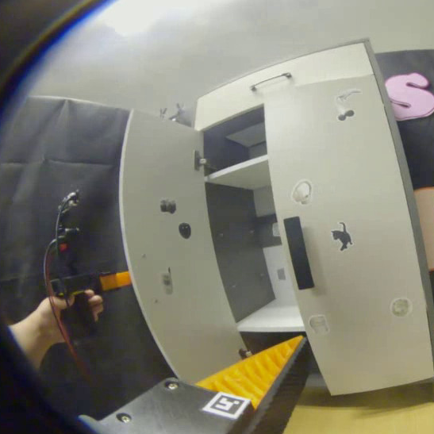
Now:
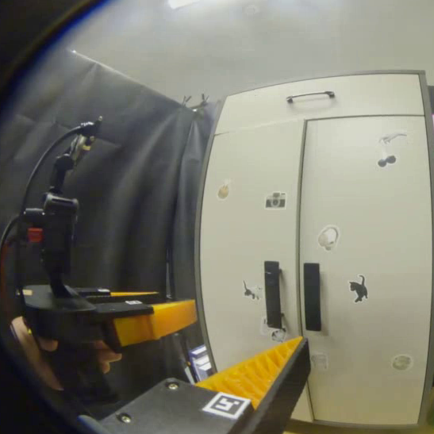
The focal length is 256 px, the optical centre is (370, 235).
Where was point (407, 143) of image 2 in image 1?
[362, 98]
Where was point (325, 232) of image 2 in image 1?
[298, 187]
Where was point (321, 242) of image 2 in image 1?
[296, 197]
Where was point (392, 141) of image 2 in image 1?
[347, 98]
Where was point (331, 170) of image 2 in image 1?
[296, 135]
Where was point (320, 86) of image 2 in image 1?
[278, 70]
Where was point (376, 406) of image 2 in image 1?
[388, 357]
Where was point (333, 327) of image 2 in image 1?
[325, 281]
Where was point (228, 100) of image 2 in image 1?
[199, 101]
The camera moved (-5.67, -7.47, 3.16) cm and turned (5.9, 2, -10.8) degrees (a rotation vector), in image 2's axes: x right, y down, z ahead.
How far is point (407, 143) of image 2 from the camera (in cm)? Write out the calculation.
In image 1: (362, 98)
Lens distortion: too large to triangulate
Depth ≈ 49.8 cm
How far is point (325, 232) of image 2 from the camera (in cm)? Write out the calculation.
In image 1: (298, 187)
Lens distortion: too large to triangulate
Depth ≈ 49.2 cm
